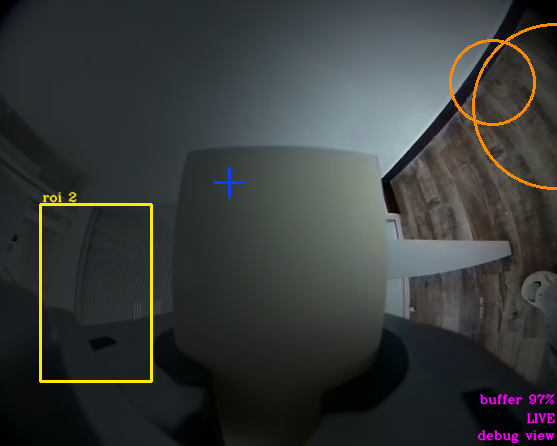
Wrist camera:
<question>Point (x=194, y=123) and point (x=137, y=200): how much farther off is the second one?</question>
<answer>Point (x=137, y=200) is 26.9 centimeters farther back.</answer>
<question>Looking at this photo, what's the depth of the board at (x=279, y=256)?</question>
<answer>That's 5.5 centimeters.</answer>
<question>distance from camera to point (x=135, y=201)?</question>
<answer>About 83.9 centimeters.</answer>
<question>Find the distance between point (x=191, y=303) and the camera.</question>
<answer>I'd estimate 5.2 centimeters.</answer>
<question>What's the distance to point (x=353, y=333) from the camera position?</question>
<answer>Approximately 5.1 centimeters.</answer>
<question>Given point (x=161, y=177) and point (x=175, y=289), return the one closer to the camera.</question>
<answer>Point (x=175, y=289).</answer>
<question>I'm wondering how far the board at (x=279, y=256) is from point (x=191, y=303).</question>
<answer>Just about 4.2 centimeters.</answer>
